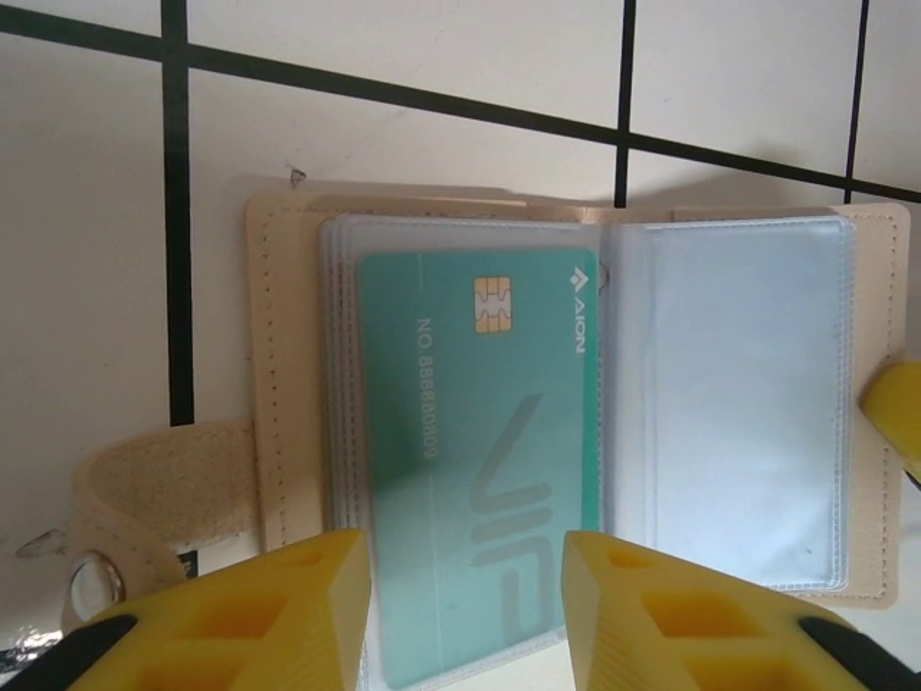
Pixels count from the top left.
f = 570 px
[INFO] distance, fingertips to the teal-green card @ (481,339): 4.2 cm
